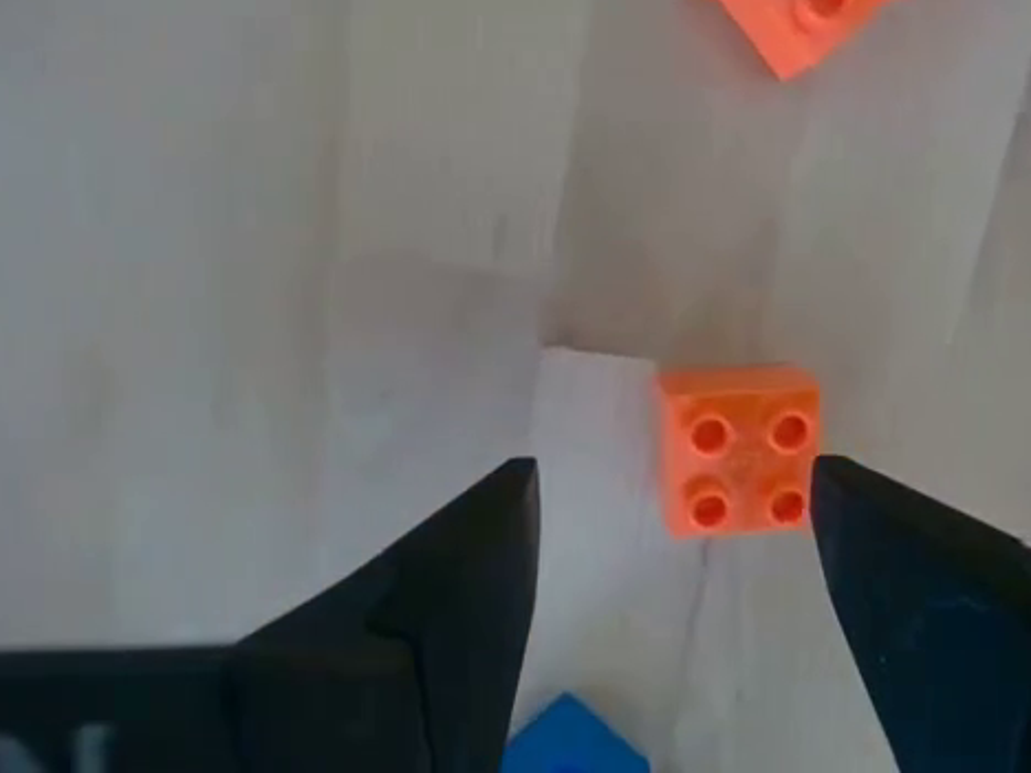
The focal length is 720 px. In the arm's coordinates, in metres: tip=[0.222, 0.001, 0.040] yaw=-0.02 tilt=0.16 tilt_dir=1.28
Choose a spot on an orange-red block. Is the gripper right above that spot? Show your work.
Orange-red block: at (736, 410)
Spot straight below the gripper: (638, 407)
Gap right in the image ≈ 0.018 m
Gap up in the image ≈ 0.004 m
Image right, in the arm's axes = (cos(yaw), sin(yaw)) = (cos(-0.02), sin(-0.02)) = (1.000, -0.020)
Image up, in the arm's axes = (-sin(yaw), cos(yaw)) = (0.020, 1.000)
Move = gap right × image right + gap up × image up = 0.018 × (1.000, -0.020) + 0.004 × (0.020, 1.000) = (0.018, 0.004) m
Goal = tip + move = (0.222, 0.001) + (0.018, 0.004) = (0.240, 0.005) m
Length of the move = √(0.018² + 0.004²) = 0.018 m
Lined up (within 0.02 m)? 0.018 < 0.02, so yes
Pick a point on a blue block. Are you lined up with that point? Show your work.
Blue block: at (567, 743)
Spot straight below the gripper: (638, 407)
Gap right in the image ≈ -0.017 m
Gap up in the image ≈ -0.085 m
Image right, in the arm's axes = (cos(yaw), sin(yaw)) = (cos(-0.02), sin(-0.02)) = (1.000, -0.020)
Image up, in the arm's axes = (-sin(yaw), cos(yaw)) = (0.020, 1.000)
Move = gap right × image right + gap up × image up = -0.017 × (1.000, -0.020) + (-0.085) × (0.020, 1.000) = (-0.019, -0.085) m
Goal = tip + move = (0.222, 0.001) + (-0.019, -0.085) = (0.203, -0.084) m
Length of the move = √((-0.019)² + (-0.085)²) = 0.087 m
Lined up (within 0.02 m)? 0.087 ≥ 0.02, so no
